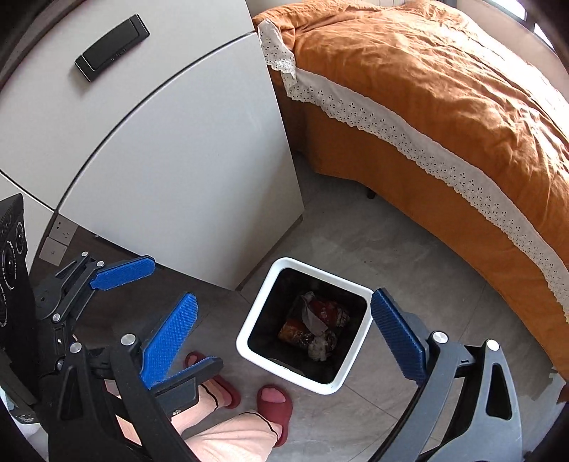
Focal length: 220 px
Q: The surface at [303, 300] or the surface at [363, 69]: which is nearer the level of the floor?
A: surface at [303, 300]
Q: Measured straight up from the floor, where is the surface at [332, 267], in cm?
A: 0.0
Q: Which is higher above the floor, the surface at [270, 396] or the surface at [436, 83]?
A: surface at [436, 83]
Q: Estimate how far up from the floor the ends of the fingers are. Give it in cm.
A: 55.0
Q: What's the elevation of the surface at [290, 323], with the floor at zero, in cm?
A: 6.1
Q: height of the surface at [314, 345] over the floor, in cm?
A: 6.4
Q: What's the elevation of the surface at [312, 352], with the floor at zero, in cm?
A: 6.7
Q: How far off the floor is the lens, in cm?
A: 68.1
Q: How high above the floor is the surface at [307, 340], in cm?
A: 6.1
